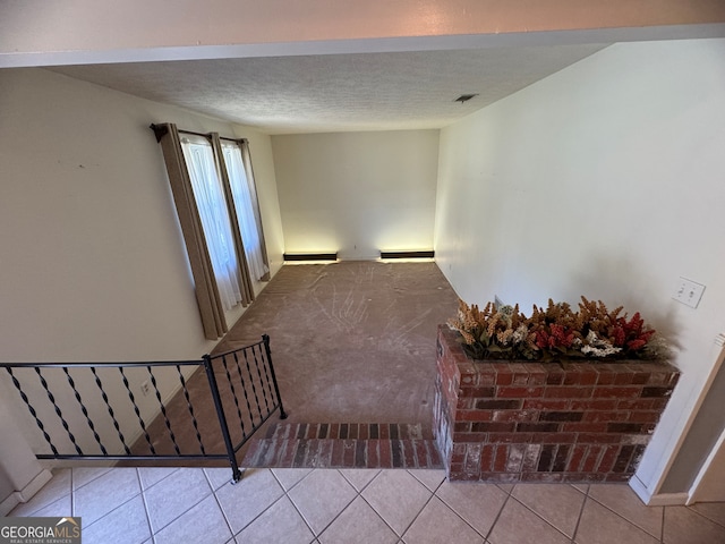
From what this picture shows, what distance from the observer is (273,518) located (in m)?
1.36

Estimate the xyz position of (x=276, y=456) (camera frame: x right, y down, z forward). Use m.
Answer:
(-0.54, 1.16, 1.86)

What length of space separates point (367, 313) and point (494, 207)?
88.2 inches

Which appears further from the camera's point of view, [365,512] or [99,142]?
[99,142]

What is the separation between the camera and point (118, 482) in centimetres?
154

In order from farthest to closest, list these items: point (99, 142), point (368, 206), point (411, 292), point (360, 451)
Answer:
1. point (368, 206)
2. point (411, 292)
3. point (99, 142)
4. point (360, 451)

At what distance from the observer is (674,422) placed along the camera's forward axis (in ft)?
4.15

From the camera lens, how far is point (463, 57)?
5.79 feet

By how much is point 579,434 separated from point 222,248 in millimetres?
3787

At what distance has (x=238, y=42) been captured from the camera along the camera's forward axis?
0.83m

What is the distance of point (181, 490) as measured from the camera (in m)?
1.49

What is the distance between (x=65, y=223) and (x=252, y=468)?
187cm

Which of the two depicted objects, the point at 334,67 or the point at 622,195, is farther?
the point at 334,67

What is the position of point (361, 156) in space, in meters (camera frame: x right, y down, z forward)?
(-0.01, -2.37, 6.07)

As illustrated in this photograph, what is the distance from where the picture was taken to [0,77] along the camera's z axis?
5.14 ft

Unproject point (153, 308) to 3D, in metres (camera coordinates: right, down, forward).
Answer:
(-1.84, 0.32, 2.60)

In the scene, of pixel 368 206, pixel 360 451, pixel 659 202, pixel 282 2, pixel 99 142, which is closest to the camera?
pixel 282 2

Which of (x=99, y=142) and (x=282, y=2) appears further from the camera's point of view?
(x=99, y=142)

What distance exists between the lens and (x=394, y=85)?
7.82 ft

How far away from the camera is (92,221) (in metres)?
2.02

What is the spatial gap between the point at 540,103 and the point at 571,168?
0.76m

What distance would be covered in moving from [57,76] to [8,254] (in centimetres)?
116

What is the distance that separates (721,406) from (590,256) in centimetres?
89
